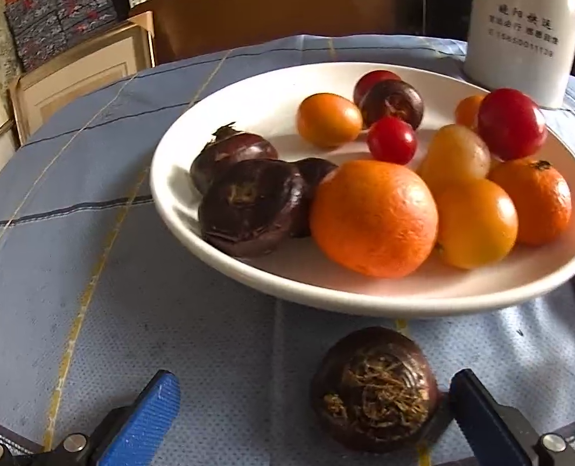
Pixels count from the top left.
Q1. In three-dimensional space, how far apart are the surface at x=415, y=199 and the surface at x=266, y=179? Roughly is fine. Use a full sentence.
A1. Taking depth into account, the surface at x=415, y=199 and the surface at x=266, y=179 are 2 in apart.

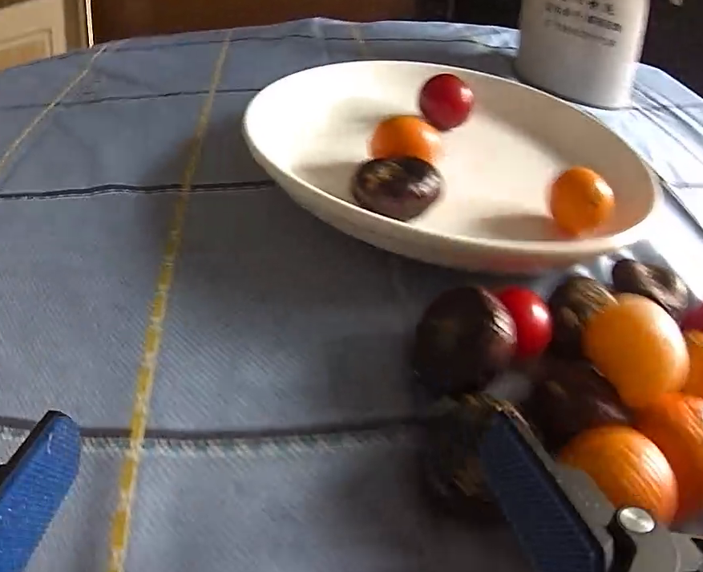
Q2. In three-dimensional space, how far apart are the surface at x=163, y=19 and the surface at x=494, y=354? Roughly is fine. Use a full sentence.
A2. Taking depth into account, the surface at x=163, y=19 and the surface at x=494, y=354 are 46 in apart.

